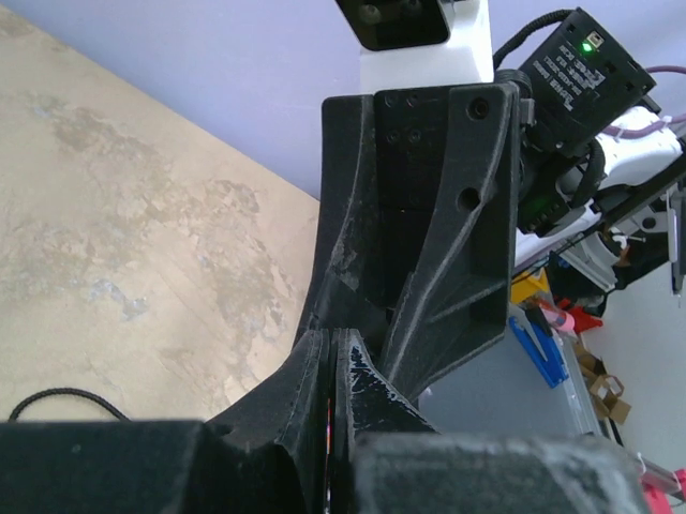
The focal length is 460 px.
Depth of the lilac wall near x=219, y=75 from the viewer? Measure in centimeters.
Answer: Roughly 70.7 centimetres.
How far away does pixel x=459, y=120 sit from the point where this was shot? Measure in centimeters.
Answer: 16.5 centimetres or so.
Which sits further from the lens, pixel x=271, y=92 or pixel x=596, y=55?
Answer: I'd go with pixel x=271, y=92.
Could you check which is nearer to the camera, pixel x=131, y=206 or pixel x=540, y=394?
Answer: pixel x=131, y=206
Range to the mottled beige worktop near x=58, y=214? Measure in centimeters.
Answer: It's about 48.6 centimetres away.
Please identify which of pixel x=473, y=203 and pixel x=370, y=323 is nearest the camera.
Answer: The nearer one is pixel x=473, y=203.
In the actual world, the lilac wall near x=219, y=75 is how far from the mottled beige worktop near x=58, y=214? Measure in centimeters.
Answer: Roughly 33.8 centimetres in a straight line.
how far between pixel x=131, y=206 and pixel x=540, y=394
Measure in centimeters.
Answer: Estimated: 74.0 centimetres.
